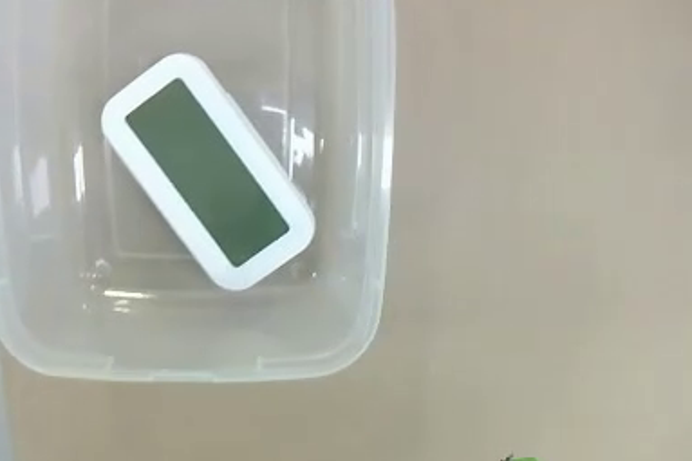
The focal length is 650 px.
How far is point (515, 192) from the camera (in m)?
0.418
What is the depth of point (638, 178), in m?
0.417
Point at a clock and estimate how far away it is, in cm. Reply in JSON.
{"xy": [208, 172], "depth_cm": 36.4}
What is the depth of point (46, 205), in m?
0.385
